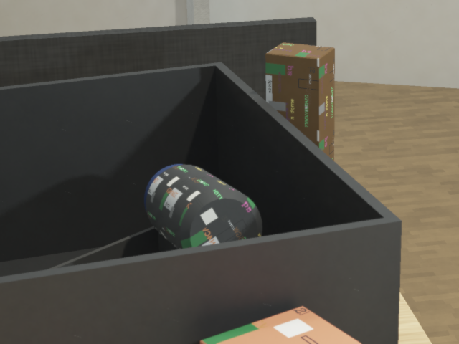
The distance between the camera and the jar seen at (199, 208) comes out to 36.0 inches.
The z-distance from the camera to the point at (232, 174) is 45.2 inches.
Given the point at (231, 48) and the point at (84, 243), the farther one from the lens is the point at (231, 48).
